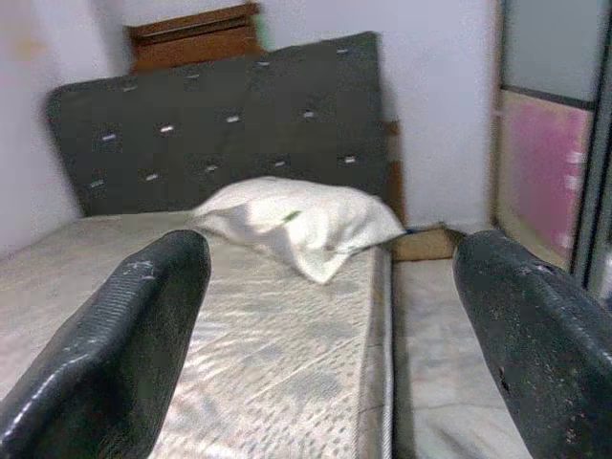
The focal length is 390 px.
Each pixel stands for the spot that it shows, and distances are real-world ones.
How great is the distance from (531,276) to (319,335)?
27.80 inches

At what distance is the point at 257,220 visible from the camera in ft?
3.402

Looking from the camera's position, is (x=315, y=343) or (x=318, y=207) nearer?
(x=315, y=343)

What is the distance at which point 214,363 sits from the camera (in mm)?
712

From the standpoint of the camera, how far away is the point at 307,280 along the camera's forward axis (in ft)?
3.078

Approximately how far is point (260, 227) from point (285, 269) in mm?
128

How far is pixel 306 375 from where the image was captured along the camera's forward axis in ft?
2.148

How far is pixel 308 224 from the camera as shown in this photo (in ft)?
3.165

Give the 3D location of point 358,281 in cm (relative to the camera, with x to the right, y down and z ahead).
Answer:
(11.8, 12.4, 90.8)

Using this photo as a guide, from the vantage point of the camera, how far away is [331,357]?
689 millimetres

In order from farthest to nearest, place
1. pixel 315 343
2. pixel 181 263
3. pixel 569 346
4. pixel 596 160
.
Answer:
1. pixel 596 160
2. pixel 315 343
3. pixel 181 263
4. pixel 569 346

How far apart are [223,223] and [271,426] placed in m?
0.694

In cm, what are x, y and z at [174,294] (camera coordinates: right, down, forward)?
(-2.7, 1.3, 7.9)

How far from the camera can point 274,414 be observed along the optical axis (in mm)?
590

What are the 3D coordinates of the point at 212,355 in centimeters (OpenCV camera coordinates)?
(-18.0, 24.0, 73.5)

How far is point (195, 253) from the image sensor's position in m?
0.093

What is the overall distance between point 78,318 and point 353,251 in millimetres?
974

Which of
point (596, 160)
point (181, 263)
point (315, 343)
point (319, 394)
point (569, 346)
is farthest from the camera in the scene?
point (596, 160)

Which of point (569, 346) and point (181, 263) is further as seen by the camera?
point (181, 263)

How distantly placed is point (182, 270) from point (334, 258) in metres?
0.918

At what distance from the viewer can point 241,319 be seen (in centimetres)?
82.7

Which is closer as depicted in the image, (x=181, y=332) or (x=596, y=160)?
(x=181, y=332)

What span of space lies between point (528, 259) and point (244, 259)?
1.042 metres
